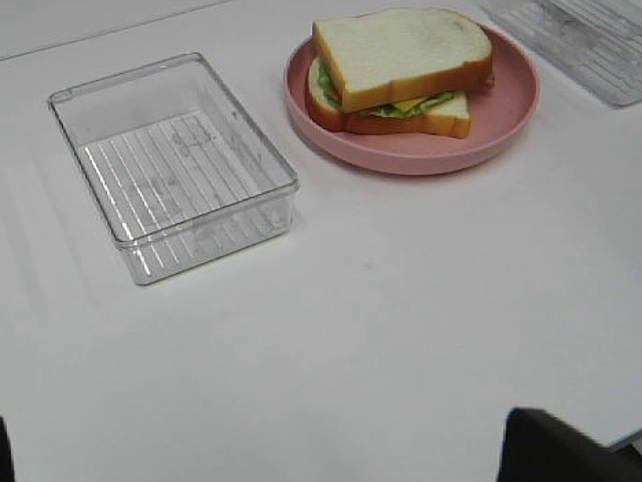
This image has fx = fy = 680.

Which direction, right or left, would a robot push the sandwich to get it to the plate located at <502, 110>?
Right
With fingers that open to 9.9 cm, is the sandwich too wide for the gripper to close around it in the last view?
Yes
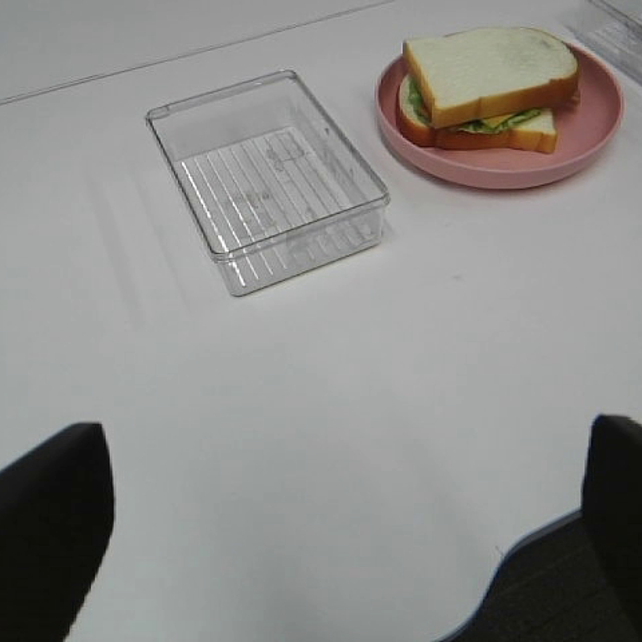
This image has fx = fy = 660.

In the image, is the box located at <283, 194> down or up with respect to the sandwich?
Down
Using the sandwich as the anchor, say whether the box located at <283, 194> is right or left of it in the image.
Left
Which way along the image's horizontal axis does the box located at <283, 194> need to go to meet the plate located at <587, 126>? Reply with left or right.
Right
